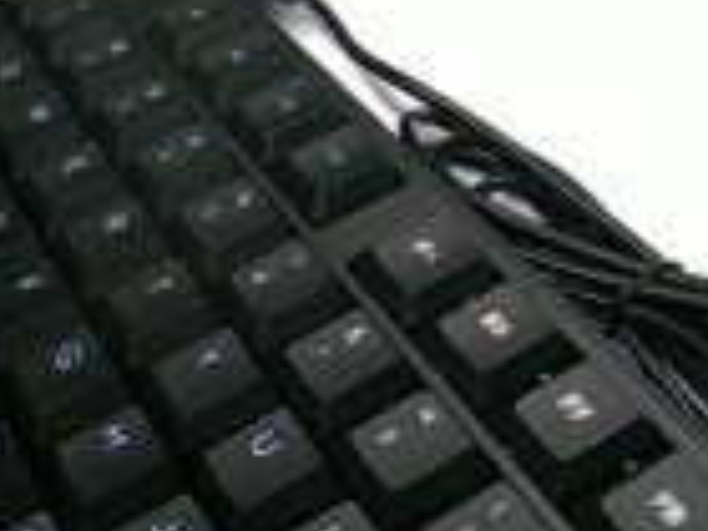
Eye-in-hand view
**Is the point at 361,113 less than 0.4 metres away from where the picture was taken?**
yes

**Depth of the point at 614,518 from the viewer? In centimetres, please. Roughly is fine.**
15 centimetres

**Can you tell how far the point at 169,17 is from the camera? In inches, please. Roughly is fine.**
9 inches

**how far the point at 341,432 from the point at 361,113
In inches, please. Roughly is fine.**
3 inches

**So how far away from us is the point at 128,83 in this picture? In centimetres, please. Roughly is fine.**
23 centimetres

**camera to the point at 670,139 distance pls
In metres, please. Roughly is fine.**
0.23 metres

